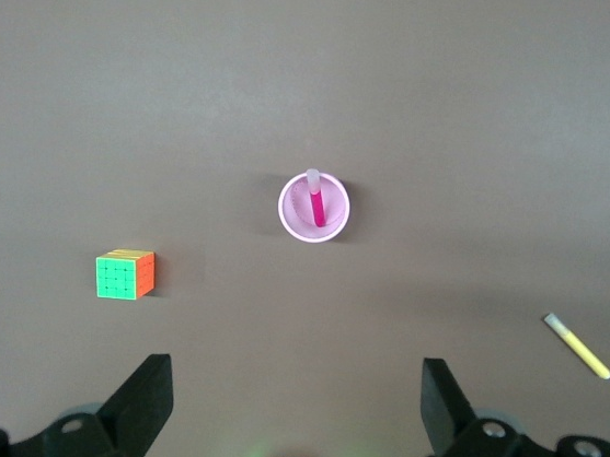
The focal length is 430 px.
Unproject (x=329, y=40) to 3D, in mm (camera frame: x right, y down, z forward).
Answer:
(34, -266, 594)

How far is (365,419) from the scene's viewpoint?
2.247ft

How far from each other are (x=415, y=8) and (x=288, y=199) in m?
0.318

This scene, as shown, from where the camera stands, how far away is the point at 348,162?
620 mm

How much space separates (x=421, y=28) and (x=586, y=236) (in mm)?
384

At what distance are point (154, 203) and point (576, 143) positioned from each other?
0.626 metres

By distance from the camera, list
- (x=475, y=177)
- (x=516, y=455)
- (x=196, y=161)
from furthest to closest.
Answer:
(x=196, y=161)
(x=475, y=177)
(x=516, y=455)

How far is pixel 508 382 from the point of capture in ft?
2.128

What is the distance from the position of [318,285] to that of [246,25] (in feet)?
1.298

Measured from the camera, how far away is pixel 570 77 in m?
0.566

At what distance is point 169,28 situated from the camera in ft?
2.020

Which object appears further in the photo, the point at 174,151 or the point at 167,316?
the point at 167,316

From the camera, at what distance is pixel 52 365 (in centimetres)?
72.9

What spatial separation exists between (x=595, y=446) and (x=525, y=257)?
58.4 cm

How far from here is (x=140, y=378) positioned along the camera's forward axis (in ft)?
0.433

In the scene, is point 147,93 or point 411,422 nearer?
point 147,93

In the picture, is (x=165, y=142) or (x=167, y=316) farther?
(x=167, y=316)

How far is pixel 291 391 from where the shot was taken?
0.691 metres

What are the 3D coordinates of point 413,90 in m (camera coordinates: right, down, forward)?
(0.154, -0.197, 0.593)

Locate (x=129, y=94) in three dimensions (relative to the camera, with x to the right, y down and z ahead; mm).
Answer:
(-260, -200, 638)

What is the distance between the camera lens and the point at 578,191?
590mm

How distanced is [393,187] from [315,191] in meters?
0.131

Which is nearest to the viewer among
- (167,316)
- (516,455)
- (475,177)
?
(516,455)
